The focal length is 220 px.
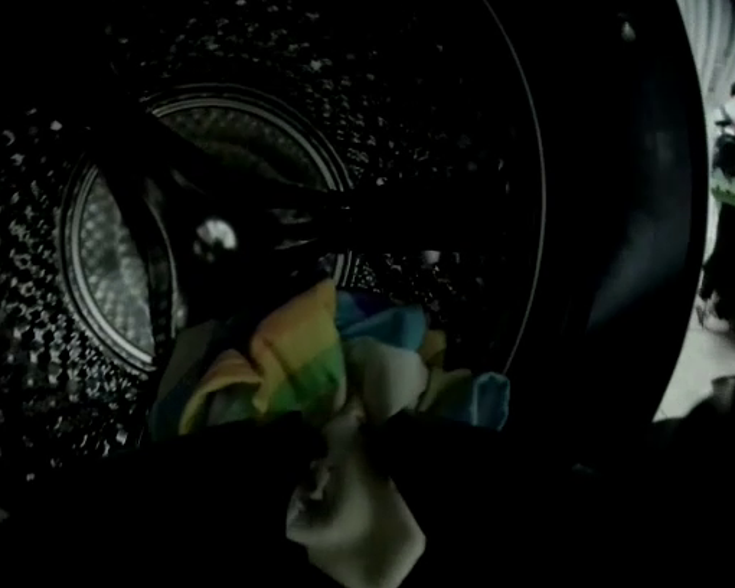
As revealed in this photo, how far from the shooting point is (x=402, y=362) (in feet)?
0.32

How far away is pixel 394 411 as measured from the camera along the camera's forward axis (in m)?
0.09

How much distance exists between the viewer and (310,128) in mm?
335

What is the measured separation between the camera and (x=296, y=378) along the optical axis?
0.09 m

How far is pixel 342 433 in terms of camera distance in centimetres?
8.8

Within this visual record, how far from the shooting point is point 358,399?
9.5 centimetres

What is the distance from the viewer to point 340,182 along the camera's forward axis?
0.40 meters
